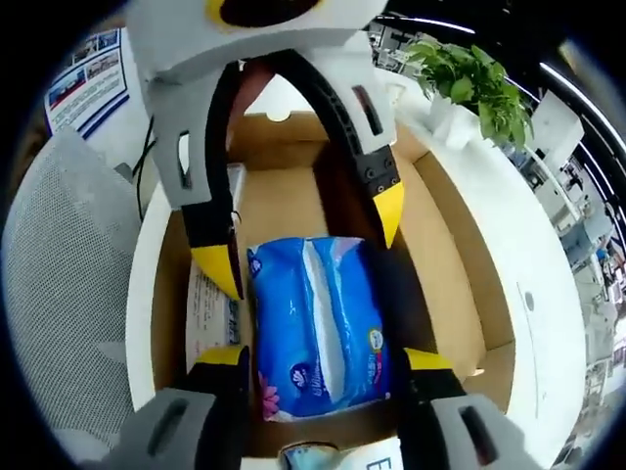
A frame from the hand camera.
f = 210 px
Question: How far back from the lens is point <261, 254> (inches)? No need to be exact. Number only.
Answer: 6

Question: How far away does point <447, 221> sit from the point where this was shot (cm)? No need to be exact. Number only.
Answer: 23

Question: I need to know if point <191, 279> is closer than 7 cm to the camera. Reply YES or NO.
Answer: NO

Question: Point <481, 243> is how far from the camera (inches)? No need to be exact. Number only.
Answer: 8

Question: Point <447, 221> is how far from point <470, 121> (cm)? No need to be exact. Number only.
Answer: 37

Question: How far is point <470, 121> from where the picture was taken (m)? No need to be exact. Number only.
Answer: 0.33

